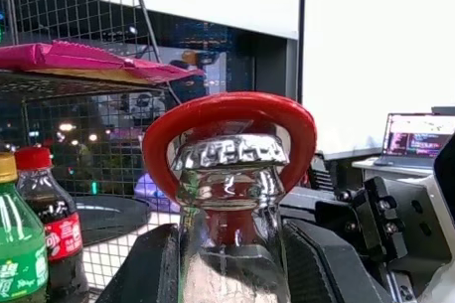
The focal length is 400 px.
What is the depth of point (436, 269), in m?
0.15
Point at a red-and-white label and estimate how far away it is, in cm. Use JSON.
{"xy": [64, 241], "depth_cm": 35.0}
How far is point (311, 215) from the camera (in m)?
0.17
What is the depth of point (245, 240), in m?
0.09
